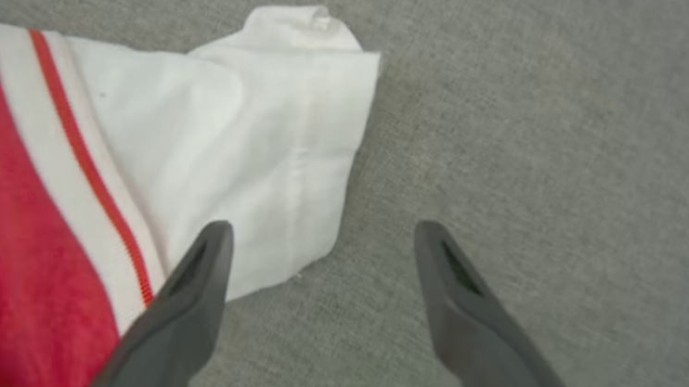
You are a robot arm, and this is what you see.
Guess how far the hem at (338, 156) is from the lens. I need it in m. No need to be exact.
~0.13 meters
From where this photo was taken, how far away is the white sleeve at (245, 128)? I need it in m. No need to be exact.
~0.12 meters
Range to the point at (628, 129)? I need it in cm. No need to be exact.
~18 centimeters
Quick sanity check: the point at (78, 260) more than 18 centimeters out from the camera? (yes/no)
No
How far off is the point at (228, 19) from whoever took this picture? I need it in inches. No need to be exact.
~6 inches
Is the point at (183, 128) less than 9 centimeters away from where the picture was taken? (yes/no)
No
